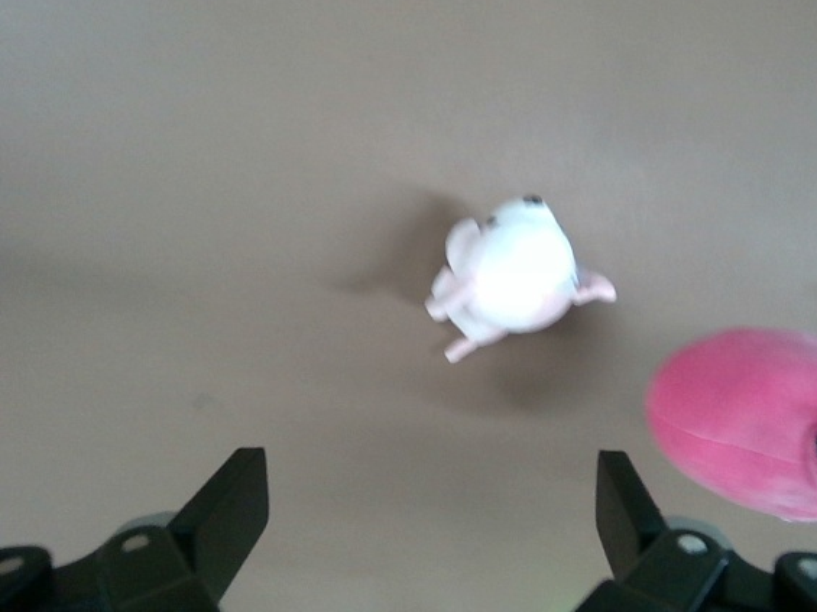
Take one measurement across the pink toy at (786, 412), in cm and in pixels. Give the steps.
Actual size: about 12.9 cm
Edges: (783, 516), (789, 331)
Size in pixels = sqrt((789 - 783)^2 + (516 - 331)^2) = 185 px
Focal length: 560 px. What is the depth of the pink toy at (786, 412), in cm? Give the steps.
Distance from the camera = focal length * actual size / size in pixels = 560 * 12.9 / 185 = 39.0 cm
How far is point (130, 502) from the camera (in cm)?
55.2
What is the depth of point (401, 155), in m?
0.56
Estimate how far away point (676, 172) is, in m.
0.65
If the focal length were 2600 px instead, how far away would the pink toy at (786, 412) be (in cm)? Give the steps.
Distance from the camera = focal length * actual size / size in pixels = 2600 * 12.9 / 185 = 181.3 cm
